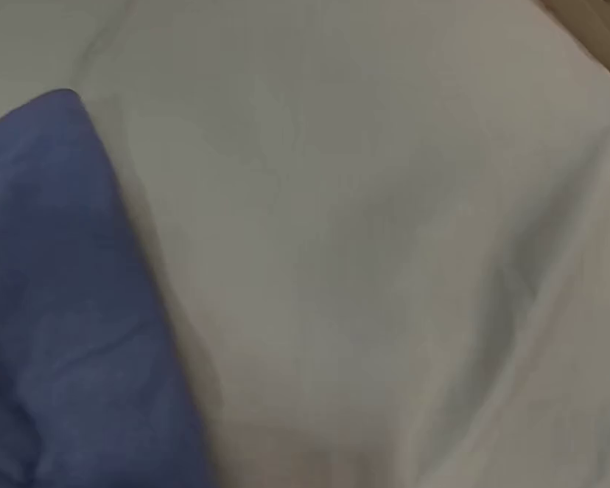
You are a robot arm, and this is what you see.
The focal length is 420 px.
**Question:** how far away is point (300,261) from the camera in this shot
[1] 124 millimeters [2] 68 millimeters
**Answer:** 1

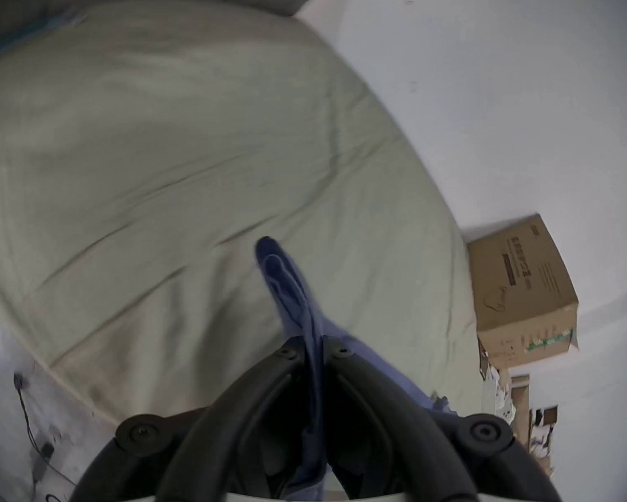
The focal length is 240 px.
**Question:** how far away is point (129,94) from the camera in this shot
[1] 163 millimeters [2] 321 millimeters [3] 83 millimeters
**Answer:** 1

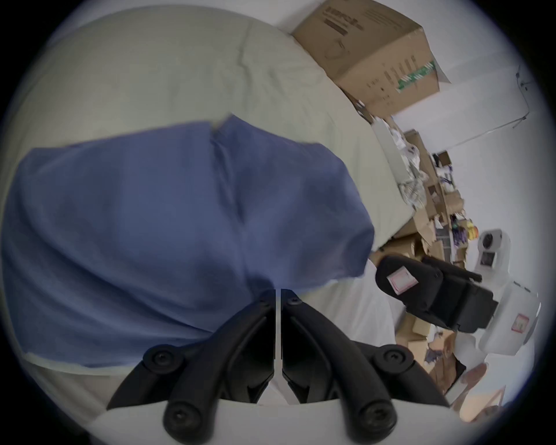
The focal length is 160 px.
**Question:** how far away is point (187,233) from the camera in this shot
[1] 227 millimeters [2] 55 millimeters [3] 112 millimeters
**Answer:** 3

